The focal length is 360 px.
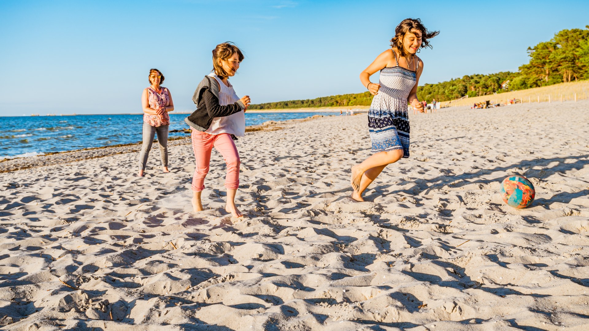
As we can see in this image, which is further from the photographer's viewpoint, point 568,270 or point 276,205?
point 276,205

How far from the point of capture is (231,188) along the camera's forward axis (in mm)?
3881

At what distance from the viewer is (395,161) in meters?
3.89

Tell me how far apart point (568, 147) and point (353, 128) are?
1056cm

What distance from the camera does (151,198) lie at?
5.01 metres

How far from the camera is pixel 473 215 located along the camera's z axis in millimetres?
3666

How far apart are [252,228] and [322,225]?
71cm

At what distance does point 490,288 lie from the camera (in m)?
2.22

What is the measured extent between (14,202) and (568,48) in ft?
228

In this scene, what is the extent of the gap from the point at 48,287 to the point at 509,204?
418 centimetres

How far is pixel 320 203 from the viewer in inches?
172

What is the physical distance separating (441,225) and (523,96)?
4968 centimetres

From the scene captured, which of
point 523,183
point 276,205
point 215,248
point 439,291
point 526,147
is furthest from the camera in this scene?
point 526,147

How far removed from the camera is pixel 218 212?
13.9ft

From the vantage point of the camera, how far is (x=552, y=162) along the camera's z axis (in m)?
5.73

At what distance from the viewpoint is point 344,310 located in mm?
2037

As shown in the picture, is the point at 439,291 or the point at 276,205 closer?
the point at 439,291

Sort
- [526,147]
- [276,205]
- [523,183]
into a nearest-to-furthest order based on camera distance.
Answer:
[523,183] → [276,205] → [526,147]

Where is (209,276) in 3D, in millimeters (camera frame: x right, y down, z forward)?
(-618, 811, 2637)

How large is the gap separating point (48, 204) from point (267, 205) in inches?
119

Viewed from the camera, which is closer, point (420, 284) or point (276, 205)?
point (420, 284)

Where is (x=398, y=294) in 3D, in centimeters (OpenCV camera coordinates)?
(62, 78, 217)

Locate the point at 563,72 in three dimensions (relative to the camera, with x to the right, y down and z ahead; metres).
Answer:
(41.56, -14.44, 55.72)
